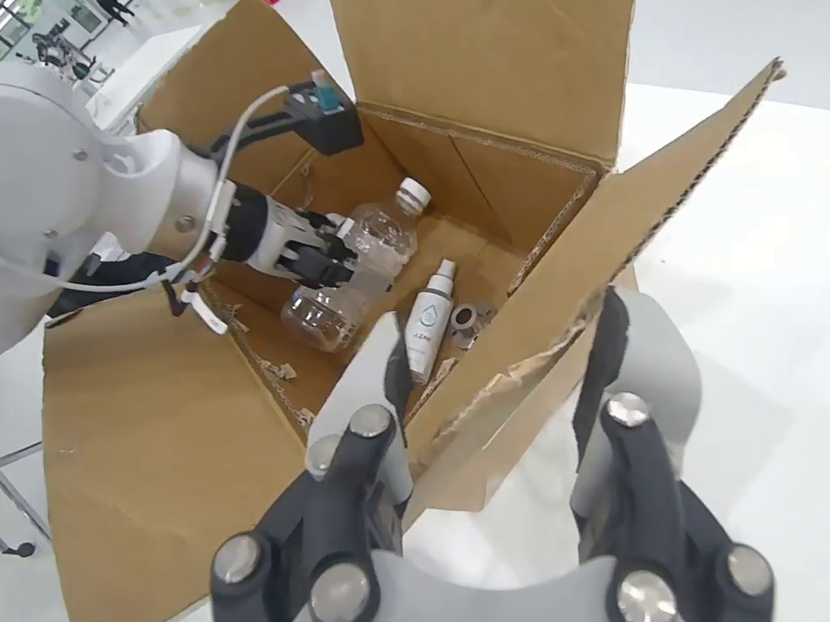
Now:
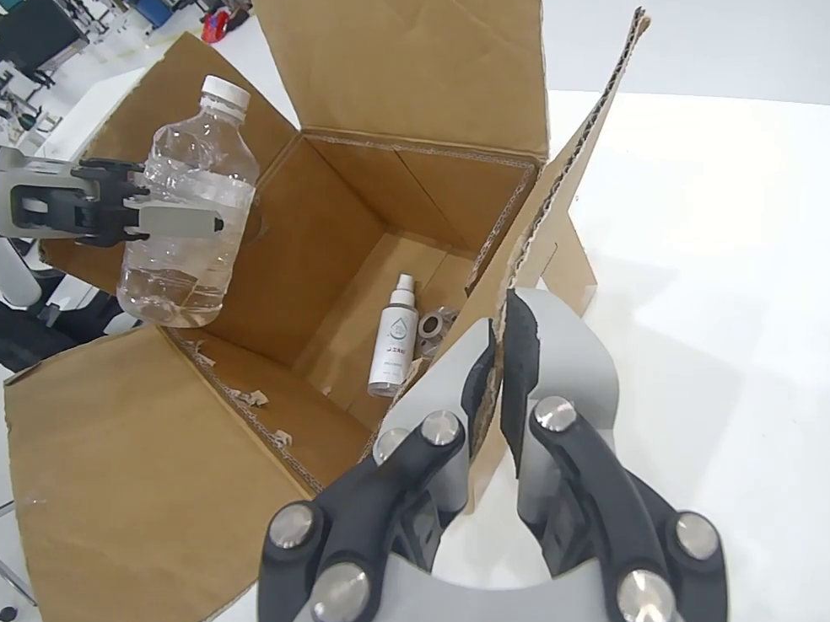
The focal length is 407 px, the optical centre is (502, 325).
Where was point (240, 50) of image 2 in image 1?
[300, 16]
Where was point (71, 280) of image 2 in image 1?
[111, 235]
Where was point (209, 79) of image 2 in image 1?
moved
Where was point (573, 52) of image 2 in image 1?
[637, 42]
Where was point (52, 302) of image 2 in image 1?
[94, 252]
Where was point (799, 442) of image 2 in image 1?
out of view
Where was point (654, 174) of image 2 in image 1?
[750, 188]
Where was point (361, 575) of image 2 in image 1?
on the gripper
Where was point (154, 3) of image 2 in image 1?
out of view
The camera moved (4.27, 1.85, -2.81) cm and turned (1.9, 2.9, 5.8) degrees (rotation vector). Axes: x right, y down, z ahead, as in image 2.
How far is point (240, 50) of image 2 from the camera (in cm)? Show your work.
Match in image 1: (300, 16)
Lens distortion: too large to triangulate
Depth by eye ≈ 315.2 cm
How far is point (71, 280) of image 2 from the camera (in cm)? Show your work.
Match in image 1: (111, 235)
Lens distortion: too large to triangulate
Depth by eye ≈ 170.6 cm
